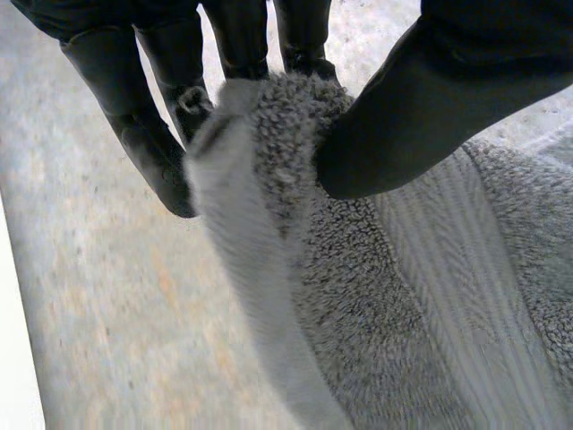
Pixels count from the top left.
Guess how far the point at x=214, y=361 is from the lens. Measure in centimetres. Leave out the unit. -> 54.0
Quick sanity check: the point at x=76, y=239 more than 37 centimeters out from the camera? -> yes
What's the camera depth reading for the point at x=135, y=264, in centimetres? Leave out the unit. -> 59.3
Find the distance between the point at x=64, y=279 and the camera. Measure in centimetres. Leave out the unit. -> 58.2
